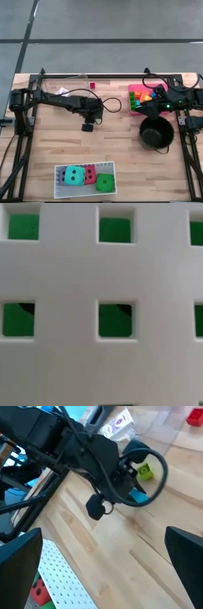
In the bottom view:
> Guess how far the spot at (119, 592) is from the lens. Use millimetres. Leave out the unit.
403
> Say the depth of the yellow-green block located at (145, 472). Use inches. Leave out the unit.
18.0
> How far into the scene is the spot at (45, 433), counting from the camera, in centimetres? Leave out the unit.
30.6
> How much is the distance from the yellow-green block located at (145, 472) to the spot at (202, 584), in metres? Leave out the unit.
0.399
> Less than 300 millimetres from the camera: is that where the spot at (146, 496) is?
No.
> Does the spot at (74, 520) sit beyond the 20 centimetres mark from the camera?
Yes.
